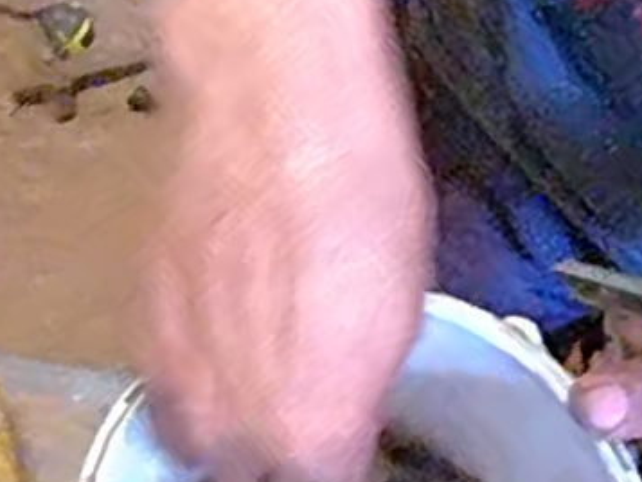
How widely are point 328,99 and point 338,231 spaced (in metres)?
0.032

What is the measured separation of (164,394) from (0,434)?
24.7 centimetres

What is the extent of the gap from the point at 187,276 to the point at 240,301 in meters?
0.016

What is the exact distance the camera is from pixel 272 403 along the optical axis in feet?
0.926

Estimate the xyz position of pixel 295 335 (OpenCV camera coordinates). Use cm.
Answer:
(-0.6, 2.4, 28.1)

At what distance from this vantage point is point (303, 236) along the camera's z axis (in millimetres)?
278

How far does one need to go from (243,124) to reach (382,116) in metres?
0.035

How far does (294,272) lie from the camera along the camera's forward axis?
279 millimetres

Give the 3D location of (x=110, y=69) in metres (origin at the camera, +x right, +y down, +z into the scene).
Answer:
(-0.286, -0.233, 1.526)

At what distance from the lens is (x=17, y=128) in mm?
1485

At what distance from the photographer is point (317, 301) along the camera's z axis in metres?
0.280

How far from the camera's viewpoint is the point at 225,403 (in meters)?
0.286

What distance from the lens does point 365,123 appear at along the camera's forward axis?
0.283 m

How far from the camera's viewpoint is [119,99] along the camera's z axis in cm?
150.0

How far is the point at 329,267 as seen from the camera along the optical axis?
11.02 inches

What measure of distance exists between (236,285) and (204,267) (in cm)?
1.0

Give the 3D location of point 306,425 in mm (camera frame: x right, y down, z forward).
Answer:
(-4, 46, 283)

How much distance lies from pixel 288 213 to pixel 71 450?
12.38 inches
